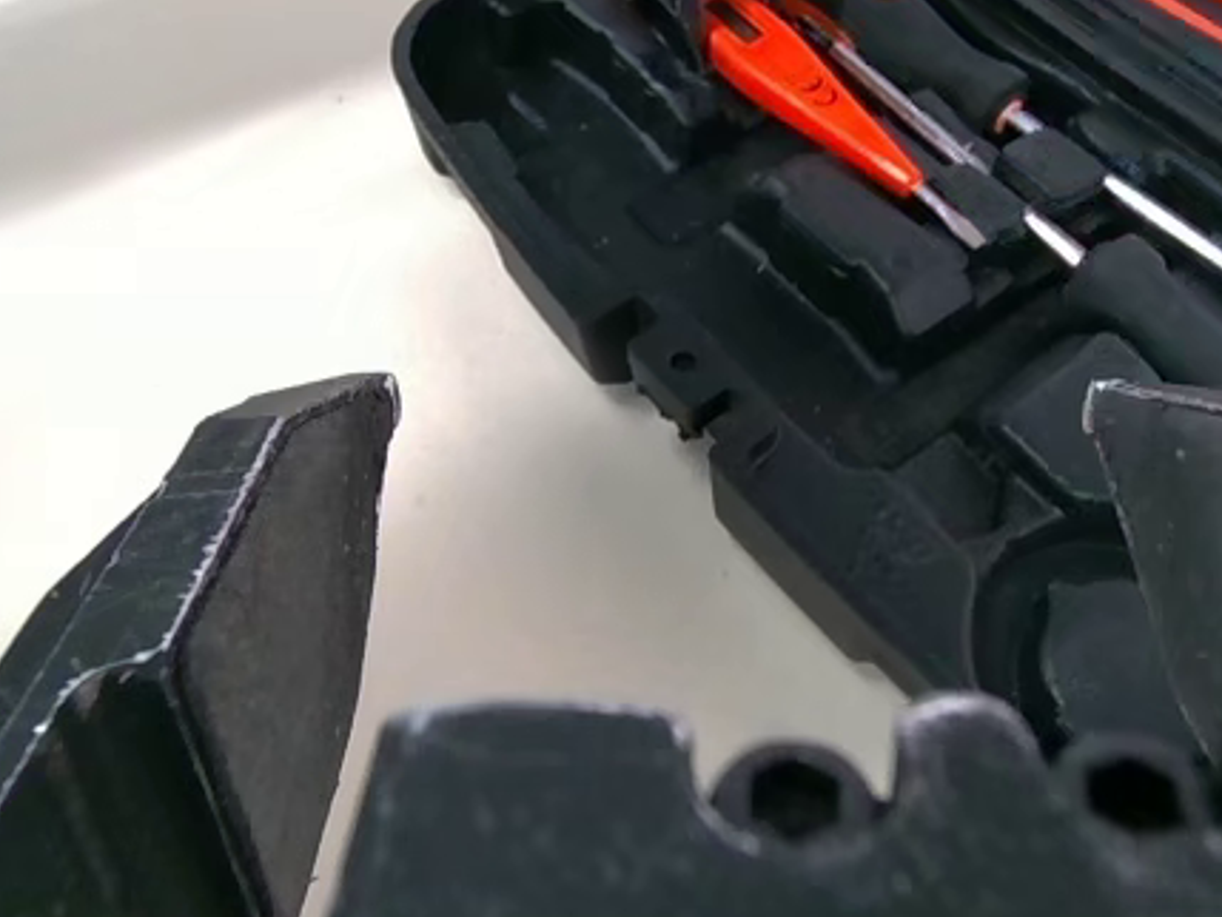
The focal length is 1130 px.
distance from camera to the orange screwdriver handle at pixel (761,55)	26 centimeters
the case at pixel (884,383) z-depth	23 centimeters
